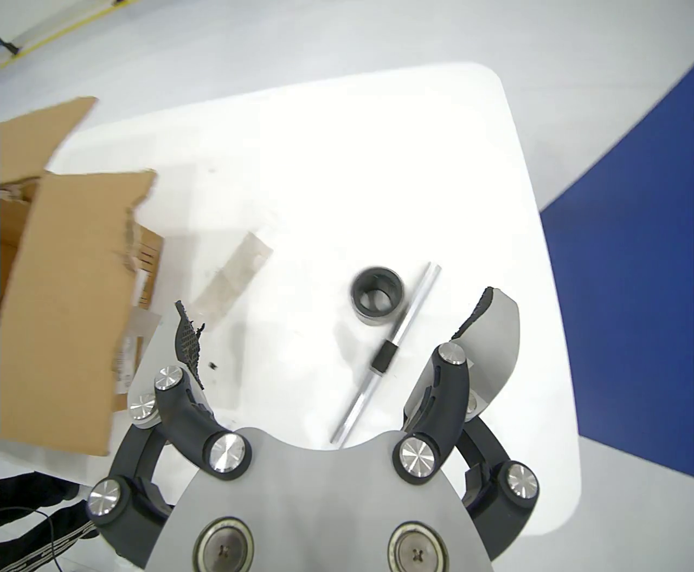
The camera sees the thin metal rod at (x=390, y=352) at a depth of 27 cm.
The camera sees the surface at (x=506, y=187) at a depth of 31 cm.
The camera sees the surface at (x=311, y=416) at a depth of 29 cm.
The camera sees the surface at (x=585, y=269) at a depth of 57 cm.
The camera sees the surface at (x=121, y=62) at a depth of 158 cm.
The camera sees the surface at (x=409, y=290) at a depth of 30 cm.
